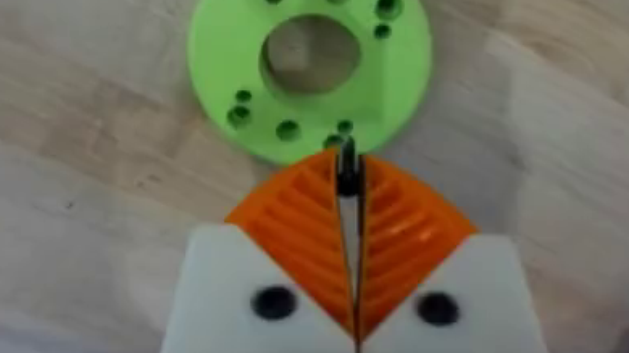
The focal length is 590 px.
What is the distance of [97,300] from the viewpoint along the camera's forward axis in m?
0.294

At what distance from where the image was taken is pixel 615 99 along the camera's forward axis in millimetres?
244

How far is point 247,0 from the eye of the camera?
20.0cm

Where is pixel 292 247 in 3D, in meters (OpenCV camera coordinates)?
(-0.006, 0.020, 0.170)

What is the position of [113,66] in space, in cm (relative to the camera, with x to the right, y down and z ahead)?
(-7.8, -4.3, 23.2)

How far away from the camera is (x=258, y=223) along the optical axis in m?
0.177

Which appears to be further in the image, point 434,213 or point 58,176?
point 58,176

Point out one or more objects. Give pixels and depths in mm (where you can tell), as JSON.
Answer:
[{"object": "small dark screw", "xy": [347, 168]}, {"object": "green disc", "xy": [307, 42], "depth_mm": 226}]

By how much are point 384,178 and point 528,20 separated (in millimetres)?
98

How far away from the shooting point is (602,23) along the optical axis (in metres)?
0.227

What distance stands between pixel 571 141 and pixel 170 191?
0.178 m

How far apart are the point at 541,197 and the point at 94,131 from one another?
0.199 meters

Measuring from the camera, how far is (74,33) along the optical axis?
224 millimetres

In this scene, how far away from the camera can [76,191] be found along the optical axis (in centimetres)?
26.1

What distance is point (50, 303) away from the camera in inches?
11.59

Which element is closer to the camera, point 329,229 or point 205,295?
point 205,295

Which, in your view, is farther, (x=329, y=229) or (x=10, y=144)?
(x=10, y=144)

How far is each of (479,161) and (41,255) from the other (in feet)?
0.669
